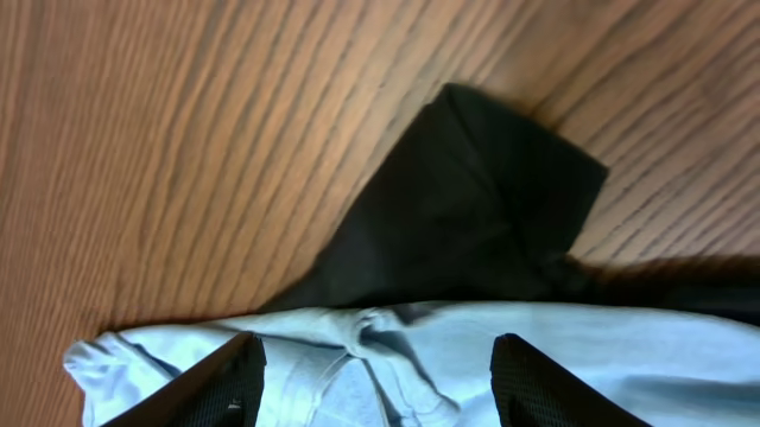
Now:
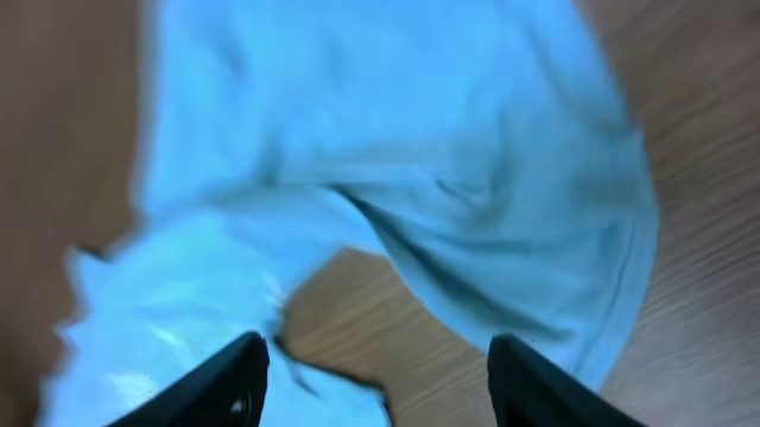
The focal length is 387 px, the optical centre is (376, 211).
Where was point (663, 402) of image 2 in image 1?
out of view
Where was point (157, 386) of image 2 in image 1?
out of view
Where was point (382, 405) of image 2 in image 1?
out of view
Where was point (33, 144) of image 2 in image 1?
out of view
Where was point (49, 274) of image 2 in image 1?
out of view
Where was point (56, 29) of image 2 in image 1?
out of view
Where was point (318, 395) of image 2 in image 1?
out of view
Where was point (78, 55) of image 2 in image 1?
out of view
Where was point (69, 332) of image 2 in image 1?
out of view
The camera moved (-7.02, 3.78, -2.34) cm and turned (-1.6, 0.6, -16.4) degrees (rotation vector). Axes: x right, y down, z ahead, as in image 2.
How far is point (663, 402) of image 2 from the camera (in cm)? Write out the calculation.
Same point in image 1: out of view, so can't triangulate
Depth by eye: about 20.4 cm
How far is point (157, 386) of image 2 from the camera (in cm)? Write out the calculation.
Same point in image 1: out of view, so can't triangulate
Depth by eye: about 34.7 cm
